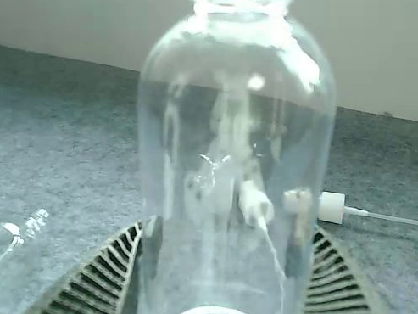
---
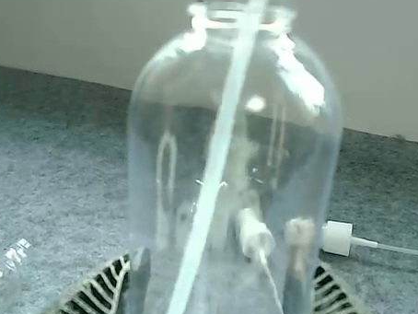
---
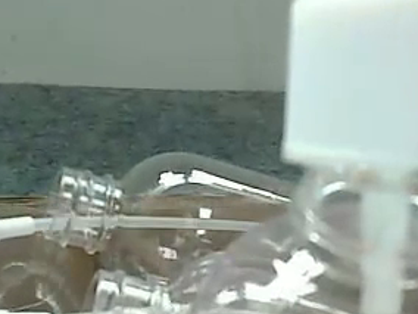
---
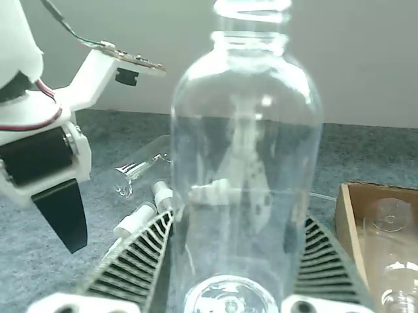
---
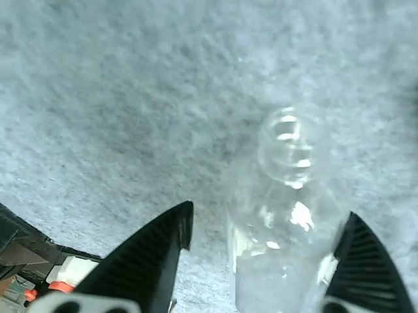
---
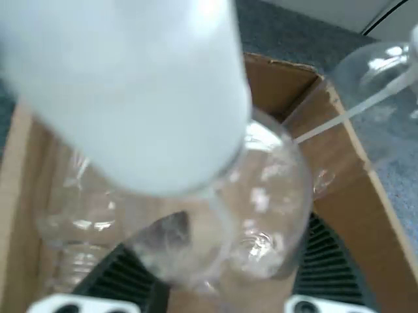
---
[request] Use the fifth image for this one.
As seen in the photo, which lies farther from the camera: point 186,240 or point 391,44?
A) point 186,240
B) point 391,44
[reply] A
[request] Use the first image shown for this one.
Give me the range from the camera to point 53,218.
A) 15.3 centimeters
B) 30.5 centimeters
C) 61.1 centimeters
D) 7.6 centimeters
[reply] B
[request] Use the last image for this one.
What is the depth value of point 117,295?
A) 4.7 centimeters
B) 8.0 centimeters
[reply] B
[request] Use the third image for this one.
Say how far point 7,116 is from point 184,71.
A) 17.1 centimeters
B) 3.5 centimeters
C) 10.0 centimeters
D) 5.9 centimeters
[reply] C
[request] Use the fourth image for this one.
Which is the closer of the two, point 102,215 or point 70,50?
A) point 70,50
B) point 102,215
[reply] B
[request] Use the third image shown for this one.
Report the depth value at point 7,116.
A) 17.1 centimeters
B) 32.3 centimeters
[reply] B
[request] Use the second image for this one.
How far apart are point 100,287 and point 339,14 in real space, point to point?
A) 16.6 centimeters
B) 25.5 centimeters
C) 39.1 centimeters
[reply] C
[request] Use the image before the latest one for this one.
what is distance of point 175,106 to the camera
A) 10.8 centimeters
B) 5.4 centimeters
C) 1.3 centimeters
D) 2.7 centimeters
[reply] A
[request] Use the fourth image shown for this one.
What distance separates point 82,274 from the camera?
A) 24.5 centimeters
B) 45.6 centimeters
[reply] A
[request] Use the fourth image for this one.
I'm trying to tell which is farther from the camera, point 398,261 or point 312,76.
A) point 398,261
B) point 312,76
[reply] B
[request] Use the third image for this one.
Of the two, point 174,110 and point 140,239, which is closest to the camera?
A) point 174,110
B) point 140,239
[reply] B
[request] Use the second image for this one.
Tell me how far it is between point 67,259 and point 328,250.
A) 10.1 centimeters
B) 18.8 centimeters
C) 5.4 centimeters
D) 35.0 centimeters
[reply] B
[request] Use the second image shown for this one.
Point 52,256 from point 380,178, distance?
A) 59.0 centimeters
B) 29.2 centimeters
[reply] B
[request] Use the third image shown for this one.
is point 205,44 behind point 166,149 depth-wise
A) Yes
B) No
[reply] A
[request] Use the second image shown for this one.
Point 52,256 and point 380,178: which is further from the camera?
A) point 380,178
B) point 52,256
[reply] A
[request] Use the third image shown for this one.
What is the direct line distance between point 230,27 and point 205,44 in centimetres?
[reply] 1.7 centimeters.
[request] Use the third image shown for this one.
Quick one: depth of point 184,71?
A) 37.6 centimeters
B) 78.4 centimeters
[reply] A
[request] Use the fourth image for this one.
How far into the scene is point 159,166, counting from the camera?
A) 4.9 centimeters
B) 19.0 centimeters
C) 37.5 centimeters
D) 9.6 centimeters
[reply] C
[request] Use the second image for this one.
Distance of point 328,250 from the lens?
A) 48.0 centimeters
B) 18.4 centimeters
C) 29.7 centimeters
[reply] C
